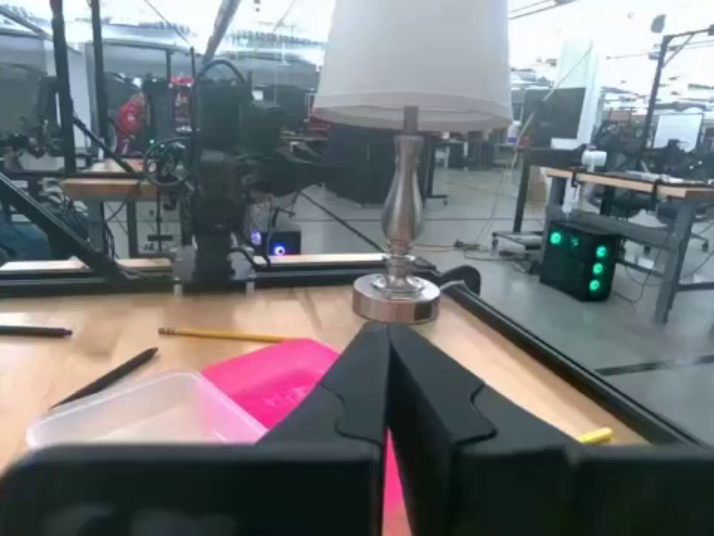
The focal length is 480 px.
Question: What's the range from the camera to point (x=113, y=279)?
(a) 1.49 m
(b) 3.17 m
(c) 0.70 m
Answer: (c) 0.70 m

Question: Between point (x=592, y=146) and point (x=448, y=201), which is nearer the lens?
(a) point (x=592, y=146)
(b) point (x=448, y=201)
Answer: (a) point (x=592, y=146)

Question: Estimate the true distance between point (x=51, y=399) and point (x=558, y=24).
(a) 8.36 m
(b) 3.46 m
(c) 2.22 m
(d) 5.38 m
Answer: (d) 5.38 m

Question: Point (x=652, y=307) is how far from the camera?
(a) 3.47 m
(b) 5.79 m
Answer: (a) 3.47 m

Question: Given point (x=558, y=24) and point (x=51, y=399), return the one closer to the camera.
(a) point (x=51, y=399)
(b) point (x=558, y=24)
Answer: (a) point (x=51, y=399)

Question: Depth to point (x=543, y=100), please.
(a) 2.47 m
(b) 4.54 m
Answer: (b) 4.54 m

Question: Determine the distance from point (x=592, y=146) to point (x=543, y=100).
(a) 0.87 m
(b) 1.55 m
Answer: (a) 0.87 m

